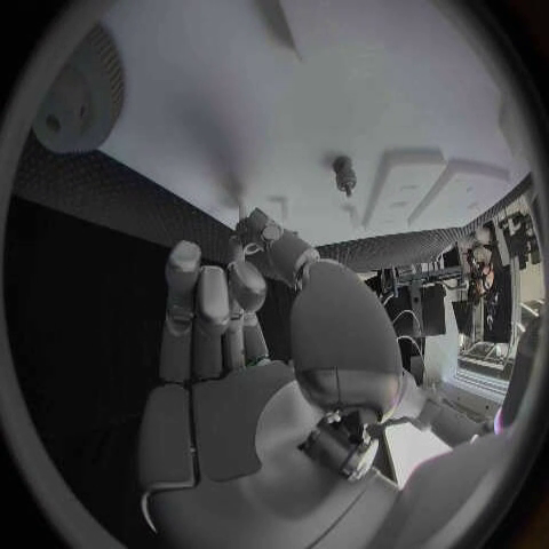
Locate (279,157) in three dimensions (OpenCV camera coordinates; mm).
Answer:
(6, -62, 90)

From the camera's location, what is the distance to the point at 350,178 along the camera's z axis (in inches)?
3.36

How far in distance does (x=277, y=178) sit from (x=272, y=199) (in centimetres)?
2.6

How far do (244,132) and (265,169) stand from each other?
1.24 inches

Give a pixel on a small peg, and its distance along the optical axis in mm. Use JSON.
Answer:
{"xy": [343, 174], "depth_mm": 86}

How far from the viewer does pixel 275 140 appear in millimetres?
77

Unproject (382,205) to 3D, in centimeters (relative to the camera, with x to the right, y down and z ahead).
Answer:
(11.2, -5.5, 12.4)

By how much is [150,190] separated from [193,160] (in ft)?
0.184

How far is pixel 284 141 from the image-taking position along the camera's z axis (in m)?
0.078

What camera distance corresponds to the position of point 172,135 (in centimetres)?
6.3

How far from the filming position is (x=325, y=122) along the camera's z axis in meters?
0.065

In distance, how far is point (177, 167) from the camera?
3.39 inches

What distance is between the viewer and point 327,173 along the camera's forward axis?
4.03 inches

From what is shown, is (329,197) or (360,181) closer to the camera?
(360,181)

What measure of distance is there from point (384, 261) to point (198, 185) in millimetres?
528

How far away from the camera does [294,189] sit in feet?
0.398

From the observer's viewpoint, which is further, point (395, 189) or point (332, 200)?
point (332, 200)

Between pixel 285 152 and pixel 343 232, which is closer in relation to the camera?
pixel 285 152
